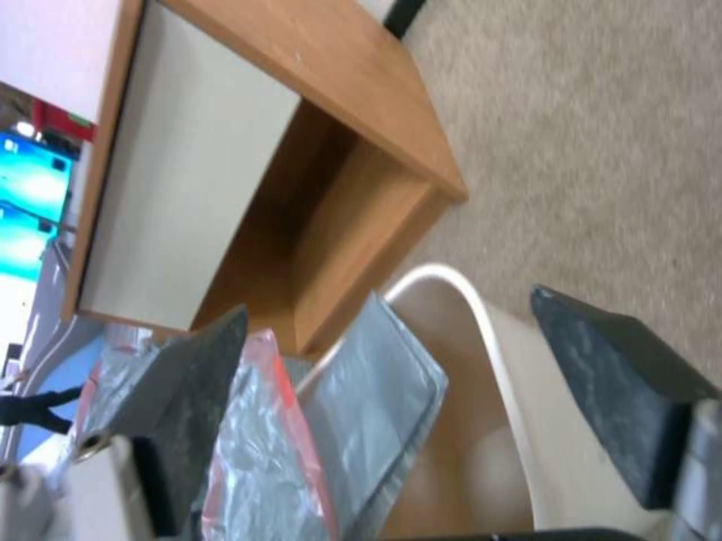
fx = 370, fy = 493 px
How distant is the spot at (x=257, y=276) from the spot at (x=313, y=343) (inches)?
Answer:
Close to 6.0 inches.
What is the distance between the camera and the spot at (x=138, y=408) (inches)?
Answer:
That's 3.1 inches.
Camera-to-spot at (x=243, y=28) range (inches)?
Answer:
Around 14.0 inches.
Estimate depth: the spot at (x=257, y=276). Report lengths in inches.
Answer:
Somewhere near 29.2 inches.
Would you say the spot at (x=484, y=30) or the spot at (x=313, y=343) is farther from the camera?
Answer:
The spot at (x=313, y=343), it's more distant.
